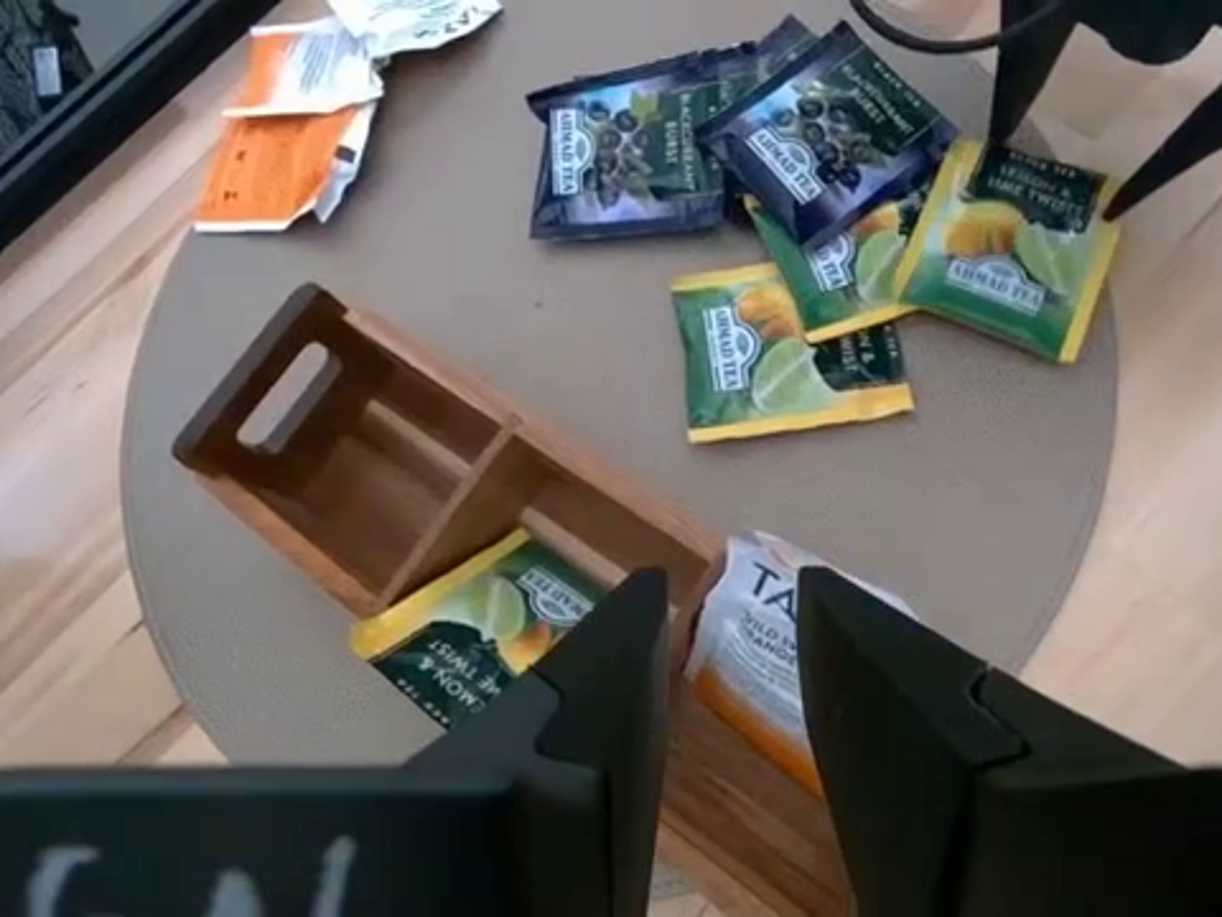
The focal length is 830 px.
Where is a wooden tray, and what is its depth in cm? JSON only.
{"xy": [403, 467], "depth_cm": 29.7}
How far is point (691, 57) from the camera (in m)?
0.31
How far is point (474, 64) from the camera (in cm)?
35.9
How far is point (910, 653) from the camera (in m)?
0.08
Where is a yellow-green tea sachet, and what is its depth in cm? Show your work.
Position in the image: (1014, 243)
Opposite edges: (925, 208), (1103, 278)
Apparent size = √((1103 - 925)² + (278 - 208)²) = 191 px
Actual size ≈ 6.4 cm
Depth = focal length × actual size / apparent size = 830 × 6.4 / 191 = 27.8 cm
